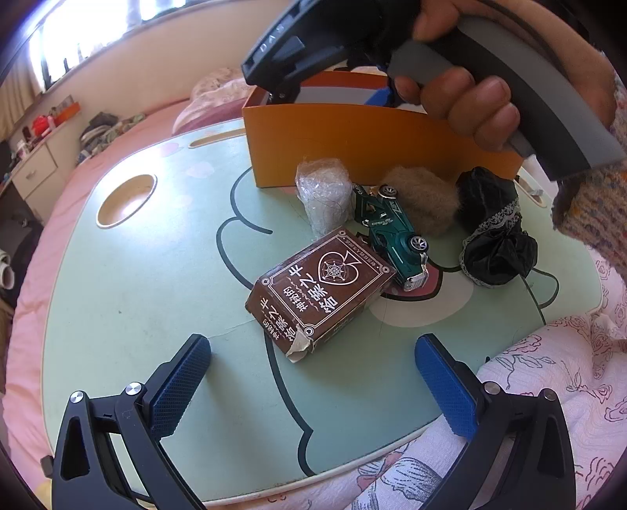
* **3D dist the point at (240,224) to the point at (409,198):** 11.0cm
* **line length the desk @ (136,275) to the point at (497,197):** 24.9cm
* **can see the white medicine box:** no
